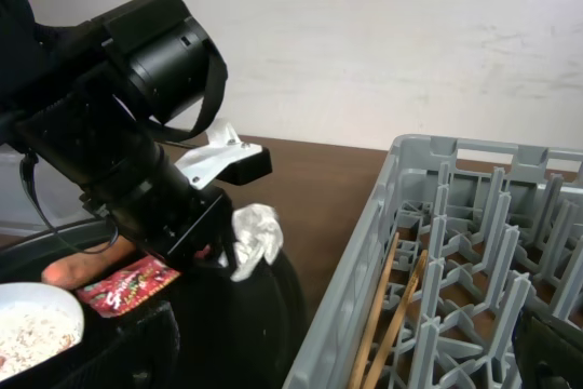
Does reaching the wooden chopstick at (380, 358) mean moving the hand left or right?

Right, that's it.

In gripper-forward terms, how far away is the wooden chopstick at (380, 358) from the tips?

Around 10.5 centimeters to go.

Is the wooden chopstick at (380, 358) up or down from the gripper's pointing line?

Go down.

